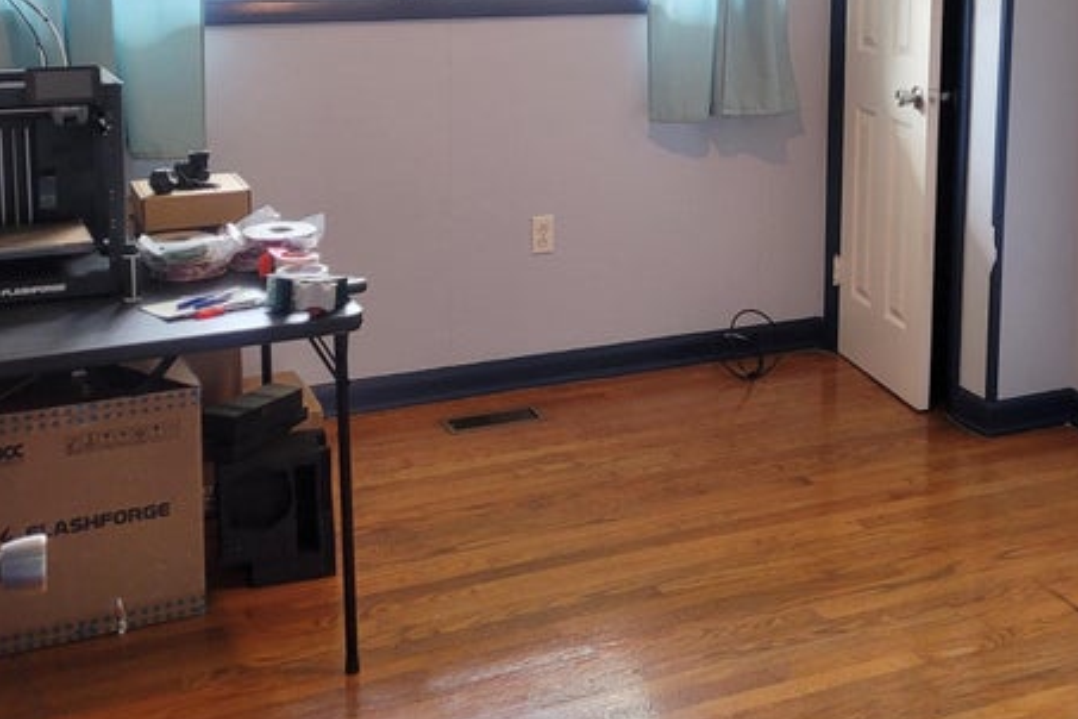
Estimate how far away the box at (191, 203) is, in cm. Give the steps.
Edge pixels: (130, 208), (253, 198)
True size: about 27.6 cm
Apparent size = sqrt((253 - 130)^2 + (208 - 198)^2) = 123 px
Focal length: about 1520 px
Distance = focal length * true size / apparent size = 1520 * 27.6 / 123 = 341.1 cm
